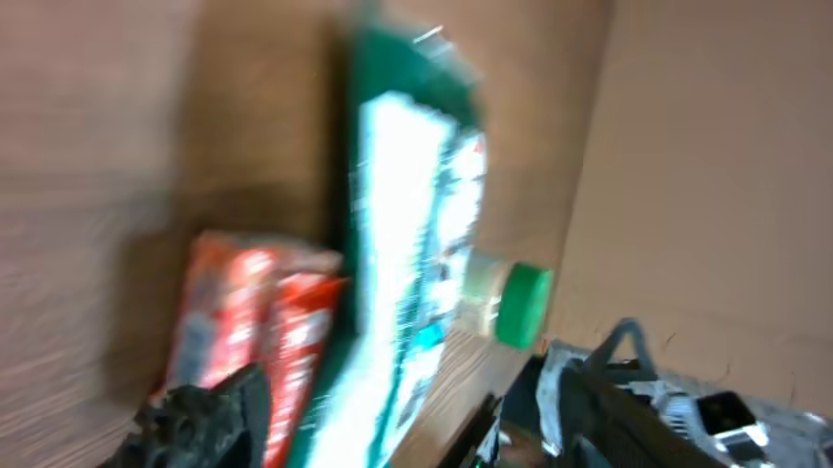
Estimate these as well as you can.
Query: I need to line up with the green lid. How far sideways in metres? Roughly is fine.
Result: Right: 0.08 m
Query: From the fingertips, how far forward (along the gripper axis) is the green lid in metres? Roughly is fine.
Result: Approx. 0.18 m
